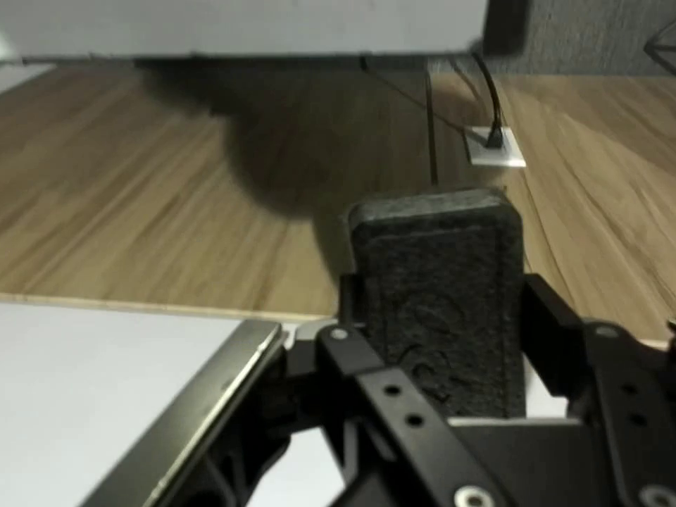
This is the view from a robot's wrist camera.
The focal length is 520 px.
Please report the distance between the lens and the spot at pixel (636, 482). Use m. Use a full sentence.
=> From the viewpoint of this photo, the spot at pixel (636, 482) is 0.070 metres away.
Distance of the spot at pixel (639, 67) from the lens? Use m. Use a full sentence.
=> The depth of the spot at pixel (639, 67) is 1.223 metres.
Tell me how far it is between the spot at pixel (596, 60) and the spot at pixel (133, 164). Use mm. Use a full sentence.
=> Taking depth into account, the spot at pixel (596, 60) and the spot at pixel (133, 164) are 1074 millimetres apart.
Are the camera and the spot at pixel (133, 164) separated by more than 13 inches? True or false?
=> True
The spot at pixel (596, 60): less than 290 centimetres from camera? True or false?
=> True
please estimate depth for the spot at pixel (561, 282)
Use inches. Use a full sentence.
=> The camera sees the spot at pixel (561, 282) at a depth of 22.0 inches.
